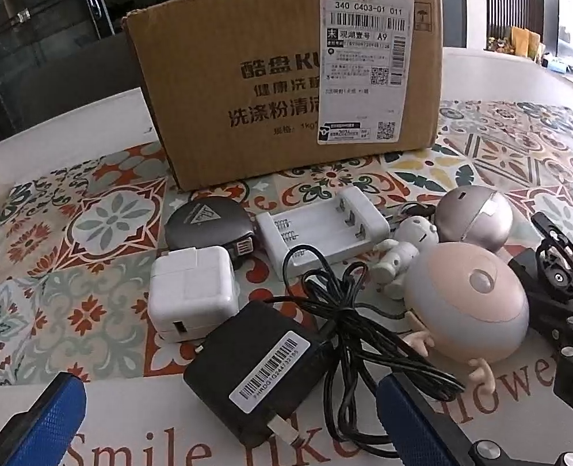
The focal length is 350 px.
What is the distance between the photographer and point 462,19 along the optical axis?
2.331m

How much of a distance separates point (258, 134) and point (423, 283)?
6.65 inches

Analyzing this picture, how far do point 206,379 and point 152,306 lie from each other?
0.053 m

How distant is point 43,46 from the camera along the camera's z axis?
1.188 m

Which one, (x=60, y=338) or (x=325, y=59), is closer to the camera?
(x=60, y=338)

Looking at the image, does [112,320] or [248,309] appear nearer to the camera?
[248,309]

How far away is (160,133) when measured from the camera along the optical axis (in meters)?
0.248

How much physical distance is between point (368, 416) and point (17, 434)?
0.140 meters

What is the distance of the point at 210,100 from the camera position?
240 millimetres

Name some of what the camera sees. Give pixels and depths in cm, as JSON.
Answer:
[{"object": "dark round puck", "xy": [209, 224], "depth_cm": 21.3}, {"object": "white battery charger", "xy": [321, 230], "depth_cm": 22.7}, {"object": "white plug cube", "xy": [191, 290], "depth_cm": 17.2}, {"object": "small white figurine", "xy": [404, 253], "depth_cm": 18.9}, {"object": "black power adapter", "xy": [258, 374], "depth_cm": 13.3}]

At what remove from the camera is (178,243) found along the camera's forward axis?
20.8 cm

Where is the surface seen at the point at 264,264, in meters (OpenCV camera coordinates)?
(-0.014, 0.020, 0.221)

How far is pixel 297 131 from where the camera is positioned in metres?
0.273

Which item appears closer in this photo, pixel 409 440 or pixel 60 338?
pixel 409 440

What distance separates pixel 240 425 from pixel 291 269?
10.3 cm

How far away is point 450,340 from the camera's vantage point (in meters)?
0.141

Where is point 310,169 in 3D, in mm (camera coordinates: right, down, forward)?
(21, -55, 302)

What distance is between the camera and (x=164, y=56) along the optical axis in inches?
8.29
